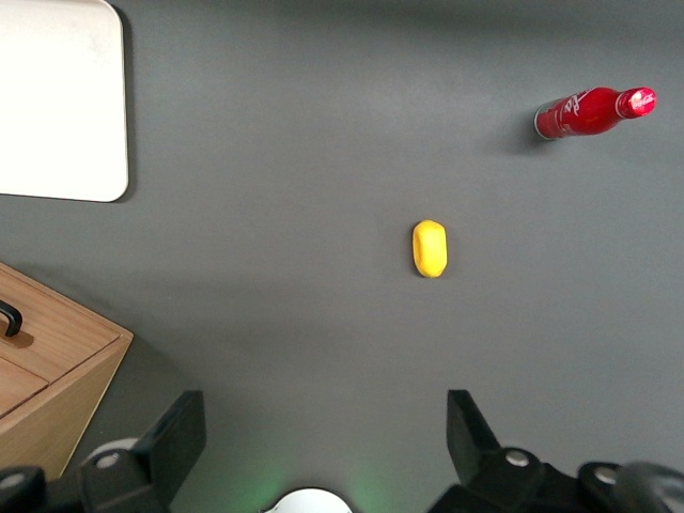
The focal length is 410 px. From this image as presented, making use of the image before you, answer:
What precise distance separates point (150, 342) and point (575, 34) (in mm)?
761

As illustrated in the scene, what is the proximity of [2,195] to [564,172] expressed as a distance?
2.676 feet

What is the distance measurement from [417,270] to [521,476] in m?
0.537

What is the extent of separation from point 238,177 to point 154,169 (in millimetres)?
122

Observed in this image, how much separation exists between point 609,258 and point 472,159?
261 millimetres

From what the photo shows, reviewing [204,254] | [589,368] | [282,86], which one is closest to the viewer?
[282,86]

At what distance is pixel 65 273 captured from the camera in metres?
0.621

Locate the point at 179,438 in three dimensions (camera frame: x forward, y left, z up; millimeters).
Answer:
(119, 49, -53)

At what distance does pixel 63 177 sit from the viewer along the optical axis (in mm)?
588

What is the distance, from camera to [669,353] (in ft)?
2.136

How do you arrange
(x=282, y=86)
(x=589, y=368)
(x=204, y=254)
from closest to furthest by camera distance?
1. (x=282, y=86)
2. (x=204, y=254)
3. (x=589, y=368)

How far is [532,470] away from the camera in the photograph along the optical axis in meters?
0.090

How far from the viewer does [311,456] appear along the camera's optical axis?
692 mm

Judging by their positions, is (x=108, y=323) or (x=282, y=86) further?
(x=108, y=323)

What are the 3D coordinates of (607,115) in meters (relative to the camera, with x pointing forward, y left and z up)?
(0.431, -0.276, 0.149)

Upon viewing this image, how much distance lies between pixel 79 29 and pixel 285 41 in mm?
275

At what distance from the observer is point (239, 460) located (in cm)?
69.3

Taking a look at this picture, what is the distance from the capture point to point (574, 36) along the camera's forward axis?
0.549 metres

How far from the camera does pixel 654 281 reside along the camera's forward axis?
625 millimetres

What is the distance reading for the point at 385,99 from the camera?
566 millimetres

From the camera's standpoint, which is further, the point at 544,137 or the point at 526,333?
the point at 526,333

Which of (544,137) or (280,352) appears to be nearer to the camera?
(544,137)

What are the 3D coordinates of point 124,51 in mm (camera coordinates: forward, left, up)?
(551, 301, 278)
